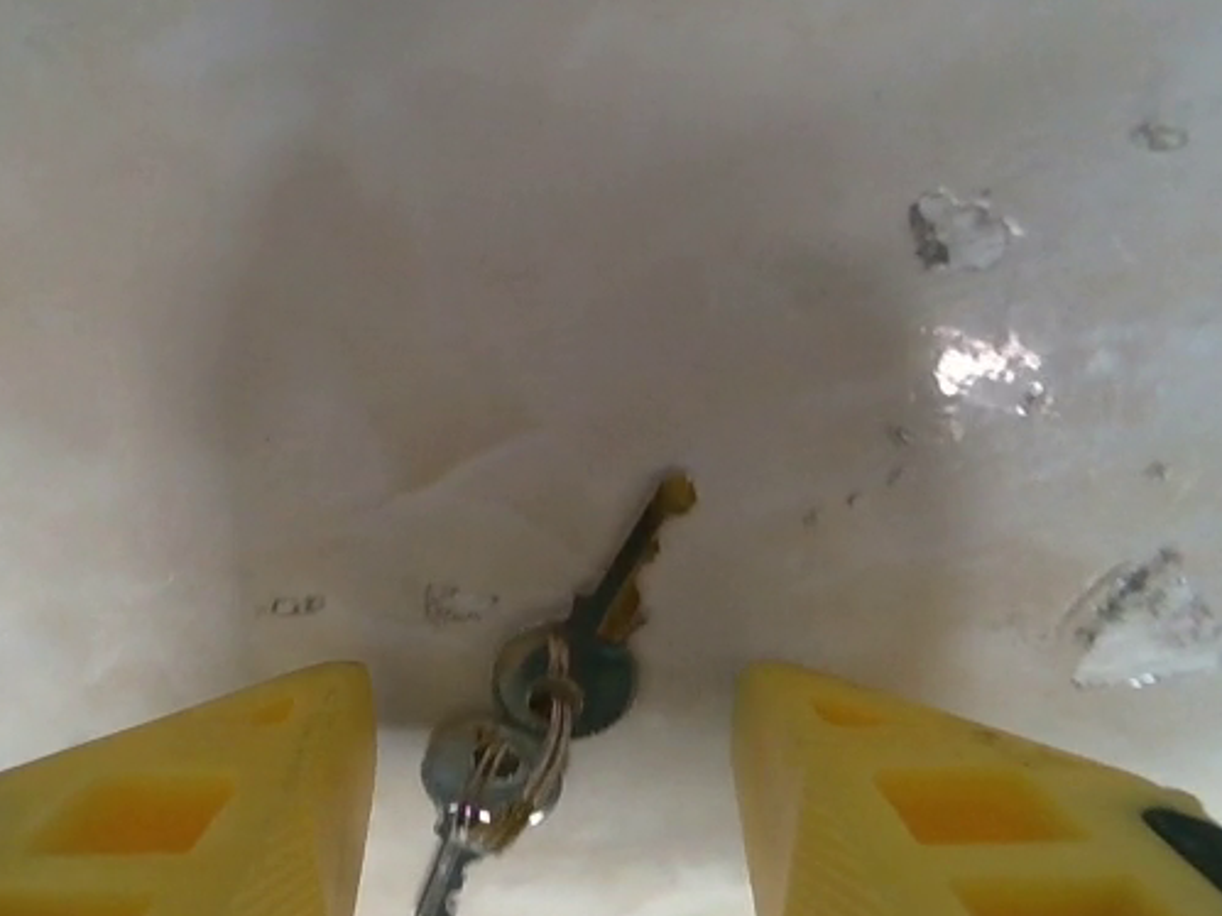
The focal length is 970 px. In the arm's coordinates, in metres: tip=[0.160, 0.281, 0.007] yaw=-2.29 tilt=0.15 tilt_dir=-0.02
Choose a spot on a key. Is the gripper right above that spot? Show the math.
Key: pixel (623, 579)
Spot straight below the gripper: (555, 709)
Gap right in the image ≈ 0.007 m
Gap up in the image ≈ 0.015 m
Image right, in the arm's axes = (cos(yaw), sin(yaw)) = (cos(-2.29), sin(-2.29)) = (-0.659, -0.752)
Image up, in the arm's axes = (-sin(yaw), cos(yaw)) = (0.752, -0.659)
Move = gap right × image right + gap up × image up = 0.007 × (-0.659, -0.752) + 0.015 × (0.752, -0.659) = (0.007, -0.015) m
Target = tip + move = (0.160, 0.281) + (0.007, -0.015) = (0.167, 0.266) m
Distance to move = √(0.007² + (-0.015)²) = 0.017 m
Lined up (within 0.02 m)? 0.017 < 0.02, so yes
